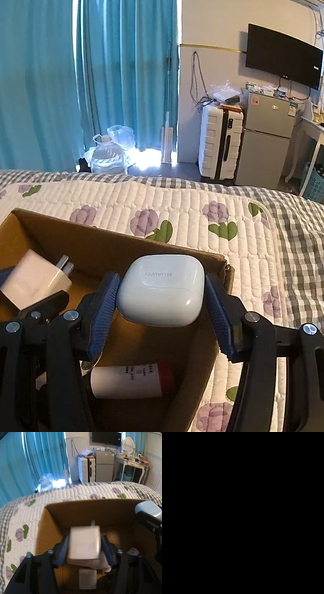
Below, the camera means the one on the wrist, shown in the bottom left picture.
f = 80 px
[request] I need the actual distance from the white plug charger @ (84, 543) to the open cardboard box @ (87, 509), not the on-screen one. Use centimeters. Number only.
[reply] 6.7
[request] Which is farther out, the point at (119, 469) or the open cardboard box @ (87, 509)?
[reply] point at (119, 469)
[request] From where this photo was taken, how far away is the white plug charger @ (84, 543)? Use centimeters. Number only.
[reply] 9.2
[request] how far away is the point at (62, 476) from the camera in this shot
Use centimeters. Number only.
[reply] 180.1
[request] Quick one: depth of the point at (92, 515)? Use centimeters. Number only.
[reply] 15.6
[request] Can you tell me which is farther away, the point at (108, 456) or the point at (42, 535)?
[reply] point at (108, 456)
